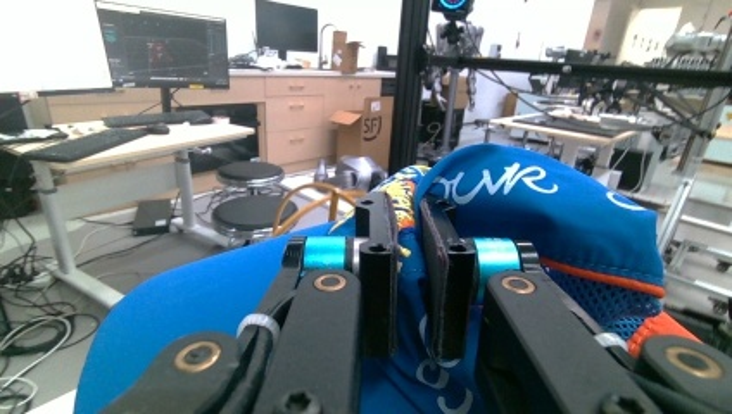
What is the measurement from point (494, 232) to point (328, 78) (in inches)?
130.57

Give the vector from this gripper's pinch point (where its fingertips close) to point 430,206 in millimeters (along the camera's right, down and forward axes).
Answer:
(10, -7, 3)

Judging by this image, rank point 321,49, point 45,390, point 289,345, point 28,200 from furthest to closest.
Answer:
1. point 321,49
2. point 28,200
3. point 45,390
4. point 289,345

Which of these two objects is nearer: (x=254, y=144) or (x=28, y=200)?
(x=28, y=200)

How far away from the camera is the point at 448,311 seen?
0.278ft

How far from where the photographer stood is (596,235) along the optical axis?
0.10 meters

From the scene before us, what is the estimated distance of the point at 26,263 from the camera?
1.62 meters

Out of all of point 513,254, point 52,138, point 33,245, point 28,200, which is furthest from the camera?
point 28,200

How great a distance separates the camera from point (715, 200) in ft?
10.46

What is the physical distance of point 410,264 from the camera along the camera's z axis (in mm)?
101

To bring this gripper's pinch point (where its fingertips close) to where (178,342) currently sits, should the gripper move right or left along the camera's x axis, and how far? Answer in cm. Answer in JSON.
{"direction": "left", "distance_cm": 4.0}

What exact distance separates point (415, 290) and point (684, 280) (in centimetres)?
237.1

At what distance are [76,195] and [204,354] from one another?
74.89 inches

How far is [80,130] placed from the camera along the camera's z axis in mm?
1420

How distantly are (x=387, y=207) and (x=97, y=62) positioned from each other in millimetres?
1700

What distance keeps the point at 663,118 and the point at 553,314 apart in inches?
82.31

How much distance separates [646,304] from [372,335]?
0.232 feet

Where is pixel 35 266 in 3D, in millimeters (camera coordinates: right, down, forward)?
(-1443, 268, 1626)

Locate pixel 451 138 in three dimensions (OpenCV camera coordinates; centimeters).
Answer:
(98.9, -76.0, 425.2)

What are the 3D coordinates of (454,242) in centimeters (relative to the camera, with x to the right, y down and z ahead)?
(2.1, 0.9, 8.6)

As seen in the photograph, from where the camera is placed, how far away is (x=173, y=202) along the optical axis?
7.820 feet

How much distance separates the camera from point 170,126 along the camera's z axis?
1.68m

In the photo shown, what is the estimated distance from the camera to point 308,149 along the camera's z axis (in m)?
3.26

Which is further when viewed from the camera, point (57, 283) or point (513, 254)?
point (57, 283)

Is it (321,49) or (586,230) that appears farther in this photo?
(321,49)

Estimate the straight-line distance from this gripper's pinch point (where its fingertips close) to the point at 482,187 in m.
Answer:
0.03

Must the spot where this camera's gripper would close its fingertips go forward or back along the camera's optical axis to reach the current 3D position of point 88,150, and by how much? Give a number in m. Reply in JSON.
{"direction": "forward", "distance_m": 1.046}
